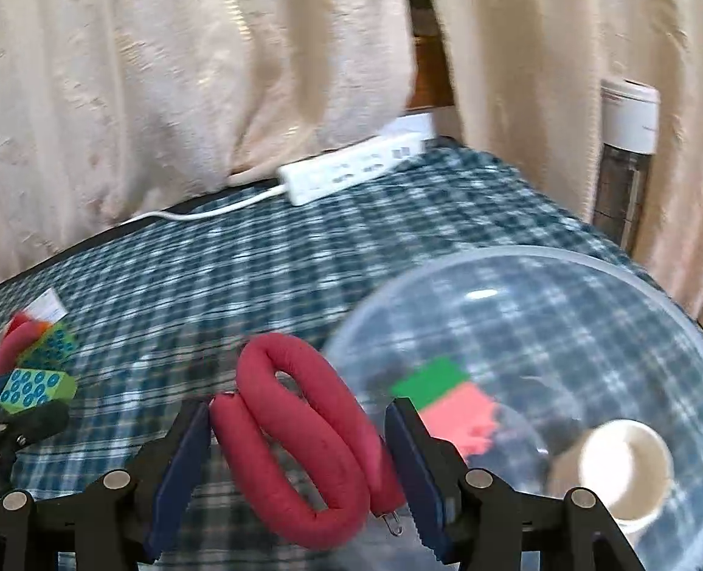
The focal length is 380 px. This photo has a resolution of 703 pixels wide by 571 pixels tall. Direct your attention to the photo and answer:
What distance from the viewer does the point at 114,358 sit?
25.9cm

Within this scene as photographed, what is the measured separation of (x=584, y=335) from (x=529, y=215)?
0.155m

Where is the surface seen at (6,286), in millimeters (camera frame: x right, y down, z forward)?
(-604, -10, 456)

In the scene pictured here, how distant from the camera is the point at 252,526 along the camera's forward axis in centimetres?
14.9

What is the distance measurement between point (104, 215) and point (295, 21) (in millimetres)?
396

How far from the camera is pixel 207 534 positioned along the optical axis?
0.145 meters

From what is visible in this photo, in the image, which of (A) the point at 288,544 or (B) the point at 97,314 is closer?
(A) the point at 288,544

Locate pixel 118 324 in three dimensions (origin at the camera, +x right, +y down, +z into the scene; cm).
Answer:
(-21.4, 3.4, 29.7)

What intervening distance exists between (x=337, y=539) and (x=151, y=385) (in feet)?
0.660

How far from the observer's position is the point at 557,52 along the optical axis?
14.49 inches

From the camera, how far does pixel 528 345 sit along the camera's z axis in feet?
0.687

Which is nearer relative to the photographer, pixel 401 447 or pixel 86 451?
pixel 401 447

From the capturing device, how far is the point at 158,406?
0.215 m

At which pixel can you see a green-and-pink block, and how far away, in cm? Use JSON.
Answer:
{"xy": [451, 404], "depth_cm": 15.4}

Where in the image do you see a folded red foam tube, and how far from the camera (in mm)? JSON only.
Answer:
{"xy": [308, 446], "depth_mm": 97}

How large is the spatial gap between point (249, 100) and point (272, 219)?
6.50 inches

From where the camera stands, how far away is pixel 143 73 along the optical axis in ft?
1.044

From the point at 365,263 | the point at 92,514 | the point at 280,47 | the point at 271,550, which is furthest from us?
the point at 280,47

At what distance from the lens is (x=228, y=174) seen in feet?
1.501
